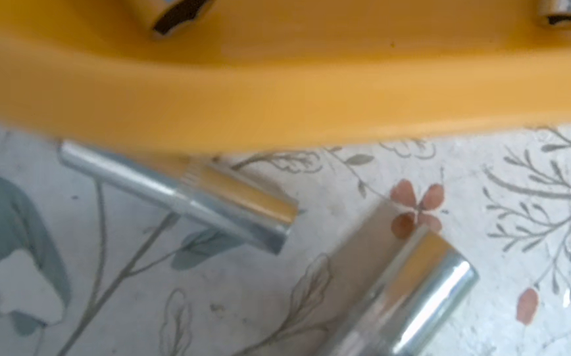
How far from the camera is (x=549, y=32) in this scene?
9.4 centimetres

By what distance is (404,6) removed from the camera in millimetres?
93

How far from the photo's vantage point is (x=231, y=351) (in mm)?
99

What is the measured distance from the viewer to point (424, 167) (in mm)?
98

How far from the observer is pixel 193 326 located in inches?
3.88

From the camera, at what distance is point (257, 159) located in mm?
98

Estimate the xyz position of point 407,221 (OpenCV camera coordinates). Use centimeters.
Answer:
(2.8, 0.9, 9.9)

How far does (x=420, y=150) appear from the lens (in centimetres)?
9.8

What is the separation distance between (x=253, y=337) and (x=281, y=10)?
66 millimetres

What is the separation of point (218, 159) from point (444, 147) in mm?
51

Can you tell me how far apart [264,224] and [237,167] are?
0.53 inches

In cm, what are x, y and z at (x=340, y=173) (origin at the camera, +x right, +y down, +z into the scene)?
(1.3, -0.1, 9.8)

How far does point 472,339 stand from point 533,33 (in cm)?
6.8

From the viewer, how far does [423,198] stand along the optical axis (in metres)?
0.099

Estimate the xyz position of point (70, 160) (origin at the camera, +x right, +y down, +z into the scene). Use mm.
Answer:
(-41, -4, 93)

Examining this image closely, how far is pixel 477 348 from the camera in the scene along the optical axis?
0.100 m

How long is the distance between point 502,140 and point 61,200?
0.317 feet

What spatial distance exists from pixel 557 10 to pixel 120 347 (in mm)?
115
